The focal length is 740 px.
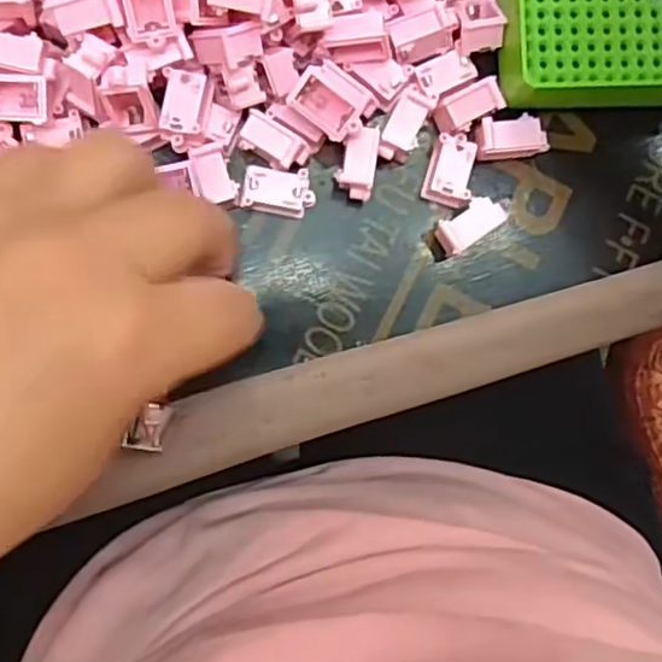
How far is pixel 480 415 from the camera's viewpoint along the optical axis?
53.8 centimetres

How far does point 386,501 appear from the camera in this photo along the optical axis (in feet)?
1.21

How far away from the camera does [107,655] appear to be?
0.34m

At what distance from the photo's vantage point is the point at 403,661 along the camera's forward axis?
23.8cm

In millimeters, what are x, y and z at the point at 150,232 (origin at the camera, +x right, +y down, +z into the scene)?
(-51, -28, 208)

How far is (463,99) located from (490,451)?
30.3 centimetres

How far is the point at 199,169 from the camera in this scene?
11.57 inches

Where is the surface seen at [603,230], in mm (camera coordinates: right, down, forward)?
(120, -44, 328)

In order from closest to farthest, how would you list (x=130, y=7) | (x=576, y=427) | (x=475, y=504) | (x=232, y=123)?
1. (x=130, y=7)
2. (x=232, y=123)
3. (x=475, y=504)
4. (x=576, y=427)

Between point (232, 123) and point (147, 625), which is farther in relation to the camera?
point (147, 625)

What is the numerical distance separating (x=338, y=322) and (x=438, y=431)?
0.817 ft

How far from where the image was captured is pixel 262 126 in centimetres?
29.6

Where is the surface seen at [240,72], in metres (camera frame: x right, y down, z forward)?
(-0.035, -0.099, 0.280)

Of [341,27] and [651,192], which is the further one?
[651,192]

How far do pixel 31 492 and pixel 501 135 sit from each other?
225 millimetres

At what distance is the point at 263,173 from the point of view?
30.0cm

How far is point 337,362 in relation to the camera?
0.31 m

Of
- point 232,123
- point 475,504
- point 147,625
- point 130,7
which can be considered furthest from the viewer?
point 475,504

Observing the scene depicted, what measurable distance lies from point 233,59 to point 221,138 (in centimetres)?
3.2

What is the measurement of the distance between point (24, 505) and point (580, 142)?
26.5 centimetres

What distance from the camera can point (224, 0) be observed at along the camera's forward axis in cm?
26.6

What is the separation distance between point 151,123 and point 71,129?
0.110ft

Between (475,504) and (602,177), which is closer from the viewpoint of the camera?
(602,177)
